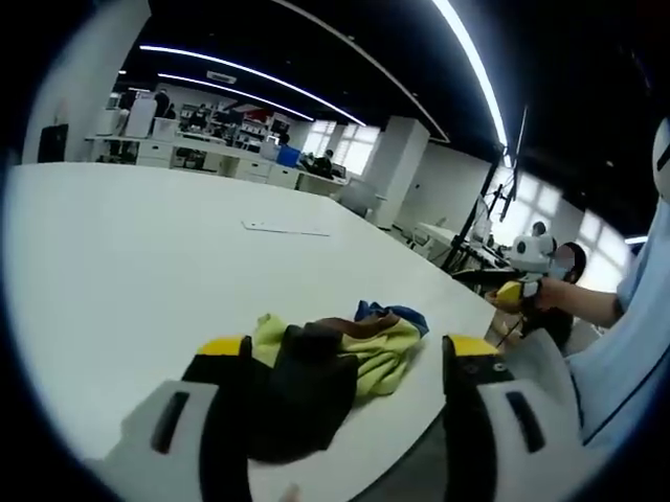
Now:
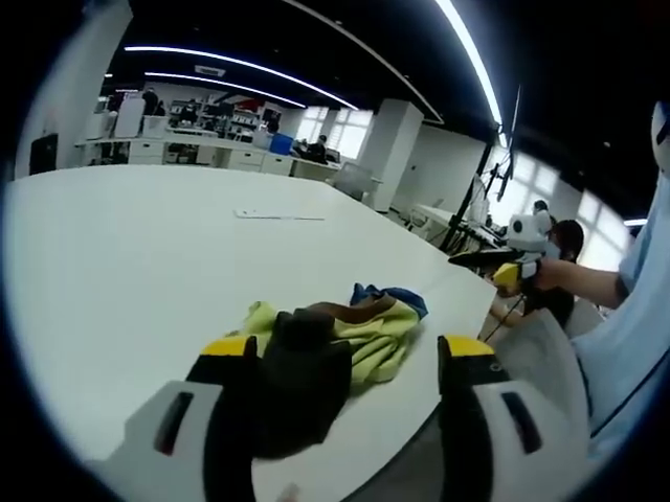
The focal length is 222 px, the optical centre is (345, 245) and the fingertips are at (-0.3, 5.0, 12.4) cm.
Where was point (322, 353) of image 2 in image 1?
[330, 365]
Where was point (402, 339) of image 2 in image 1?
[404, 355]
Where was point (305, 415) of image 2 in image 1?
[310, 423]
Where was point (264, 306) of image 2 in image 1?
[273, 319]
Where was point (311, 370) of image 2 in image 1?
[319, 381]
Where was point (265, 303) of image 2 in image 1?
[274, 316]
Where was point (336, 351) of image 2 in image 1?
[344, 364]
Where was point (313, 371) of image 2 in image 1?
[321, 382]
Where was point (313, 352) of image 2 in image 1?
[321, 365]
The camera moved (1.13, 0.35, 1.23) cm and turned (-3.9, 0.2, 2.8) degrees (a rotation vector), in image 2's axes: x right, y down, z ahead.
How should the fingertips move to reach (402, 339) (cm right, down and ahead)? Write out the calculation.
In image 1: (404, 355)
Lens distortion: too large to triangulate
Depth by eye ~ 28.6 cm
Right of the camera ~ 8.1 cm
Down from the camera ~ 13.3 cm
Offset = (right, down, depth) - fingertips = (8.1, 13.3, 28.6) - (-0.3, 5.0, 12.4) = (8.4, 8.3, 16.2) cm
Between the fingers? no
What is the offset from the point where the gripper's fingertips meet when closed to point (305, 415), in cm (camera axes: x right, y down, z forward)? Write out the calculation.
In image 1: (310, 423)
Lens distortion: too large to triangulate
Depth by eye ~ 14.9 cm
Right of the camera ~ -3.5 cm
Down from the camera ~ 15.0 cm
Offset = (right, down, depth) - fingertips = (-3.5, 15.0, 14.9) - (-0.3, 5.0, 12.4) = (-3.2, 10.0, 2.5) cm
Between the fingers? no
